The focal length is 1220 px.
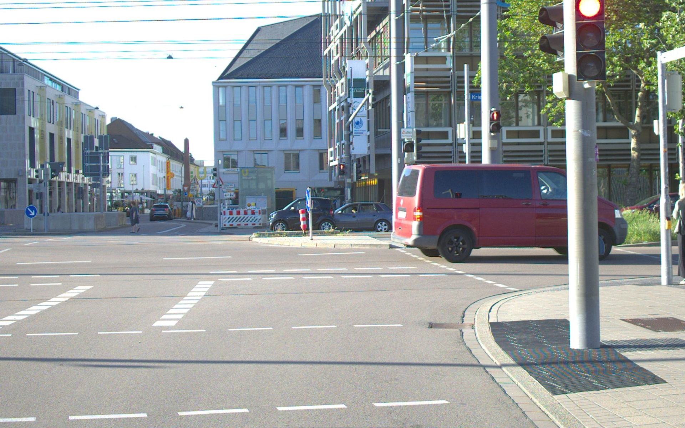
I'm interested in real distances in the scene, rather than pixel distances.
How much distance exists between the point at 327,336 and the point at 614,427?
5179 millimetres

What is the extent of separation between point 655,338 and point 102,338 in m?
5.59

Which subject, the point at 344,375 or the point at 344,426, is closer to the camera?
the point at 344,426

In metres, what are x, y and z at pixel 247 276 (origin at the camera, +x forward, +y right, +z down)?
(21.27, -1.61, 1.15)

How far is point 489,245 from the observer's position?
24.4 metres

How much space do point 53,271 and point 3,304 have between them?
20.8ft

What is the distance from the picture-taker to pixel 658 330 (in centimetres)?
1301

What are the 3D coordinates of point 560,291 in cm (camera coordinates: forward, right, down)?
(1800, 325, 120)

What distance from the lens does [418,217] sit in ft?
79.1

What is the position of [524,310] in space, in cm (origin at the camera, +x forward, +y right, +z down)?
(1517, 229, 125)

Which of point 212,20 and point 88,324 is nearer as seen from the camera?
point 88,324

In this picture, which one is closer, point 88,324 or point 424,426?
point 424,426

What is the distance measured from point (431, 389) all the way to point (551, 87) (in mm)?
58398

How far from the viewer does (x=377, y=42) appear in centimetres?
6687

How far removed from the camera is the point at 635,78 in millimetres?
67501

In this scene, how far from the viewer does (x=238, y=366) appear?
10.5 m

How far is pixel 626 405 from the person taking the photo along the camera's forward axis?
8.50 meters

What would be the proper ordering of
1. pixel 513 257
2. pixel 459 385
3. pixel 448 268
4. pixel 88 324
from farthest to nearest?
1. pixel 513 257
2. pixel 448 268
3. pixel 88 324
4. pixel 459 385

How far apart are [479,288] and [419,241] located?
5261 mm

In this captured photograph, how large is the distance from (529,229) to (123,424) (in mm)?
17423

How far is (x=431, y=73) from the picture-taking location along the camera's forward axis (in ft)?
215

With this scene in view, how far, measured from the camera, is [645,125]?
62481mm

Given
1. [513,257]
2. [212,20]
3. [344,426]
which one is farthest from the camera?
[212,20]
